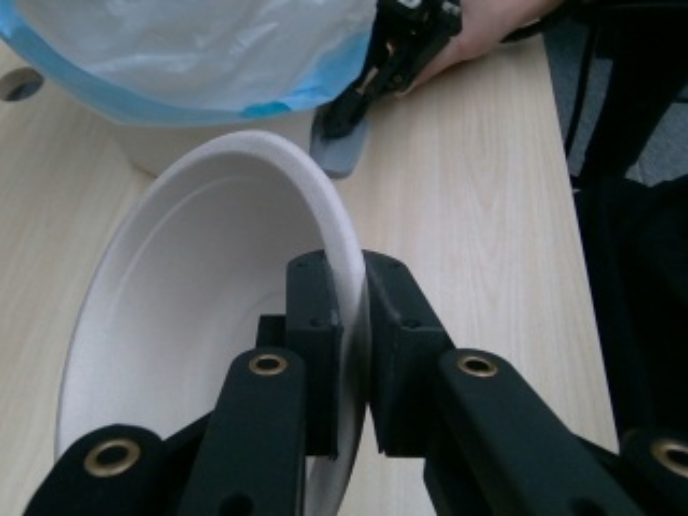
Input: Work out how far the point at (x=13, y=413) is from the camera's viewpoint. Report lengths in m. A rough figure will do.
Output: 0.29
Input: Estimate how far from the lens the point at (x=396, y=495) is. Report lengths in m. A rough figure will do.
Output: 0.28
Input: the depth at the point at (x=357, y=347) (m)? A rough figure will do.
Output: 0.09
Input: how far away is the point at (x=572, y=302) from the camera in this shot
Report lengths in m. A rough figure will do.
Output: 0.35
Input: Which is further off, the point at (x=65, y=224) or the point at (x=334, y=93)?
Output: point at (x=65, y=224)
Input: What's the camera's distance to the point at (x=93, y=61) (m)? A rough figure will do.
Output: 0.21
